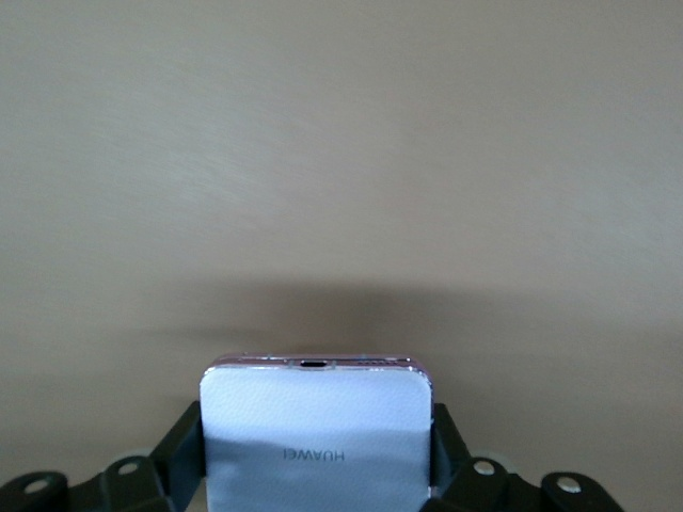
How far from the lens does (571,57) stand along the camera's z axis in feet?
0.666

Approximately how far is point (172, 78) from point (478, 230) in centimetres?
16.2

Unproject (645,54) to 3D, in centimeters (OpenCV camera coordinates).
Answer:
(15.1, -10.3, 20.6)

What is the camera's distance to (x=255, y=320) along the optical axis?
0.201m

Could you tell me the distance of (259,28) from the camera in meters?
0.189

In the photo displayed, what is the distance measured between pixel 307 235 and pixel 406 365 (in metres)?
0.090

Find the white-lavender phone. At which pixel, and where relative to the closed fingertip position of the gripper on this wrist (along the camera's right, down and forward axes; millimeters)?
(316,438), offset (1, -6, -35)

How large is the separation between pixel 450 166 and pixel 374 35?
0.235 ft

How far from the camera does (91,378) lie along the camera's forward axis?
0.642ft

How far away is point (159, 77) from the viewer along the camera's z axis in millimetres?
187

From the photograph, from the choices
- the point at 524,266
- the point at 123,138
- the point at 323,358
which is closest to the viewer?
the point at 323,358

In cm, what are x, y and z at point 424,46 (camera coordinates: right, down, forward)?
(3.8, -10.2, 19.6)

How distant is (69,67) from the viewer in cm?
18.3

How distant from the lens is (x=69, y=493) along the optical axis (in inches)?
4.09

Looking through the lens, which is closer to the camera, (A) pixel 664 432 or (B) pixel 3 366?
(B) pixel 3 366

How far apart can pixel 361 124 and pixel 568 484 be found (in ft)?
0.527

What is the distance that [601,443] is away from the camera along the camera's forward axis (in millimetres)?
224

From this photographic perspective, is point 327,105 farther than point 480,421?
No
